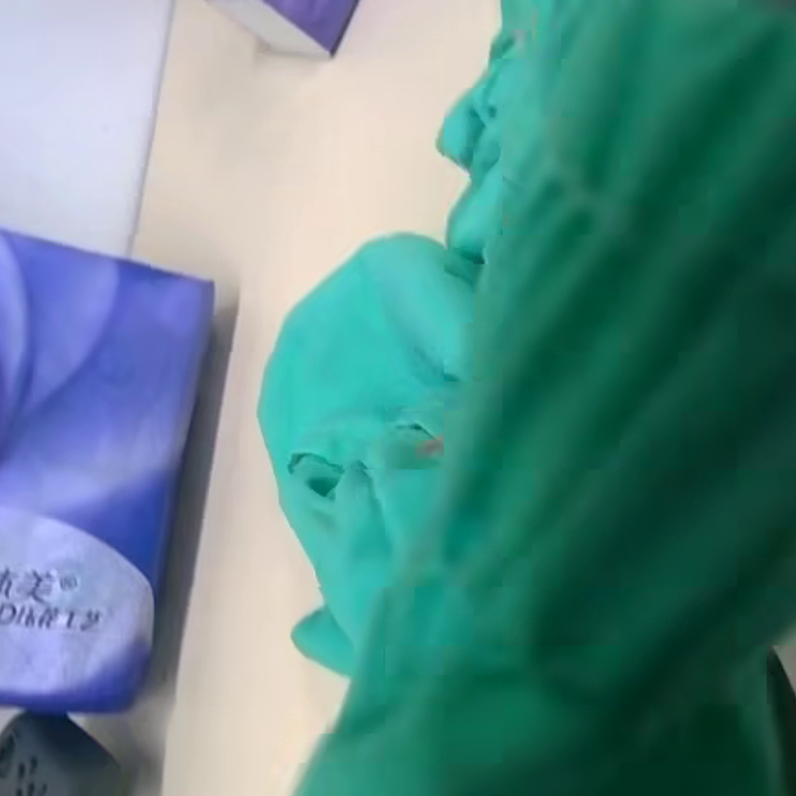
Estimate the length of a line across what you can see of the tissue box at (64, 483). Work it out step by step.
Actual span ≈ 24.0 cm
Endpoints: (64, 248), (64, 710)
Span in the image = 710 − 248 = 462 px
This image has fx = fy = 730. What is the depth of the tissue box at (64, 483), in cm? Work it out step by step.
Distance from the camera = focal length × actual span ÷ span in the image = 730 × 24.0 ÷ 462 = 37.9 cm
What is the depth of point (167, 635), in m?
0.400
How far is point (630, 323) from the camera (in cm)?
10.4
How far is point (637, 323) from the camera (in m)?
0.103
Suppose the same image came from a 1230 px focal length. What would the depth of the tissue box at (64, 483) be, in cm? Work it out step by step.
Distance from the camera = focal length × actual span ÷ span in the image = 1230 × 24.0 ÷ 462 = 63.9 cm
